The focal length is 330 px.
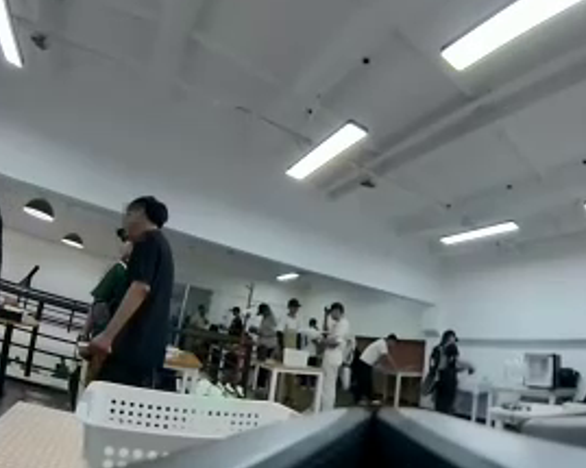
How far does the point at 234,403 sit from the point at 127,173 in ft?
12.731

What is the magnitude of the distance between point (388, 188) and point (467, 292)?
7.851 ft

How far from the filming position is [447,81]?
2.646 m

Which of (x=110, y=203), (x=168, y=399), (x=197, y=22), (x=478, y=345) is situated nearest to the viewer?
(x=168, y=399)

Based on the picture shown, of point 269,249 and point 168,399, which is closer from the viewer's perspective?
point 168,399

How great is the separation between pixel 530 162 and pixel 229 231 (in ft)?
12.318

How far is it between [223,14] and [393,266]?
4.264m

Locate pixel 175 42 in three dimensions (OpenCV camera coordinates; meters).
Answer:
(-1.238, -1.911, 3.073)

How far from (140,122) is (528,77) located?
4.262 metres

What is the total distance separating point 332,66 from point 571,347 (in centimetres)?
473.3

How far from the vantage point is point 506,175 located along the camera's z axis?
134.87 inches

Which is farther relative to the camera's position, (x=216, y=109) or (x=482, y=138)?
(x=216, y=109)

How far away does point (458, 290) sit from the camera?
5.190 metres

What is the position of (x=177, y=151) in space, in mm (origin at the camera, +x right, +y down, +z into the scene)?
(-1483, -1046, 4148)

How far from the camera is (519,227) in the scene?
13.842ft

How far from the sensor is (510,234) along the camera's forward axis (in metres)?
4.386

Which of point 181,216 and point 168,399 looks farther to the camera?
point 181,216

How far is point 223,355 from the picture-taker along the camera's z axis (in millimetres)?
5324

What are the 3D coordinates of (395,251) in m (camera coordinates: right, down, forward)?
(1.705, 0.291, 5.298)

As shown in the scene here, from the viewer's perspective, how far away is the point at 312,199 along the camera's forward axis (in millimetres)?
4820

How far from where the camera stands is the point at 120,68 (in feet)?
11.592

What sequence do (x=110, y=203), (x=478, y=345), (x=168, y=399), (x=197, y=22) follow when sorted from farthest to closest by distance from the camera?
(x=478, y=345)
(x=110, y=203)
(x=197, y=22)
(x=168, y=399)

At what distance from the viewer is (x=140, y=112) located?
4.010 metres
